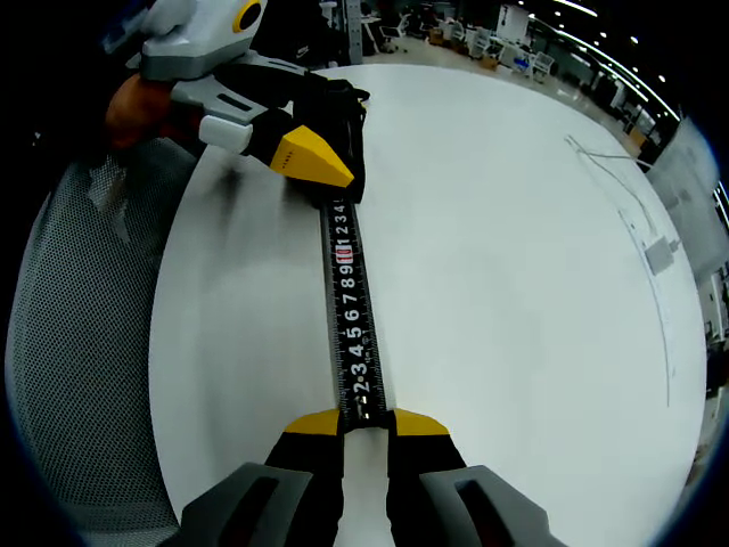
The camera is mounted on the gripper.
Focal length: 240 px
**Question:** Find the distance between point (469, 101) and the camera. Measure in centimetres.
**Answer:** 23.8 cm

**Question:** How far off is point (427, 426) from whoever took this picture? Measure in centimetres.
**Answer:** 8.3 cm

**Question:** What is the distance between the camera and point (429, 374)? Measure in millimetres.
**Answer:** 130 mm

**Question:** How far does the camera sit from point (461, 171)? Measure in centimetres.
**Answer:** 18.4 cm

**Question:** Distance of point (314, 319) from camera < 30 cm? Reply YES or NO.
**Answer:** YES

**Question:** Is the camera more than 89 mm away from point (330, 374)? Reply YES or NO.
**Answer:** YES

